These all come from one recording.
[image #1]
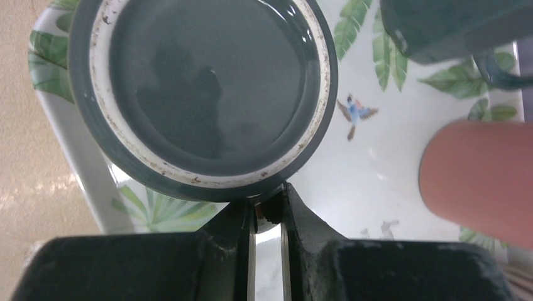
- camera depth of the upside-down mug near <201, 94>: 10 cm
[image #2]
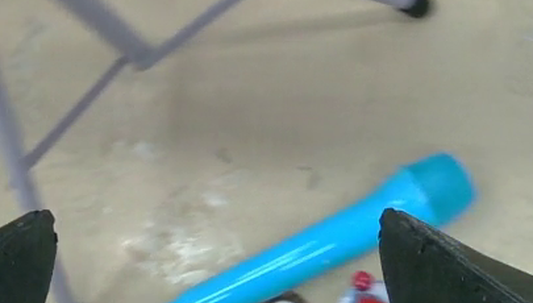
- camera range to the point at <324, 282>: 41 cm
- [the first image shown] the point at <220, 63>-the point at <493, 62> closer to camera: The point at <220, 63>
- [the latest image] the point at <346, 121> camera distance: 44 cm
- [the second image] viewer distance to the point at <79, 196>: 47 cm
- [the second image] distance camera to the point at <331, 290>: 41 cm
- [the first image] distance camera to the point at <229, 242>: 7 cm
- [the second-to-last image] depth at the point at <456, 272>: 3 cm
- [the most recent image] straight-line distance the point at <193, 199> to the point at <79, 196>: 10 cm
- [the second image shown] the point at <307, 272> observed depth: 39 cm
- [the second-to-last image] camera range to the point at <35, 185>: 16 cm
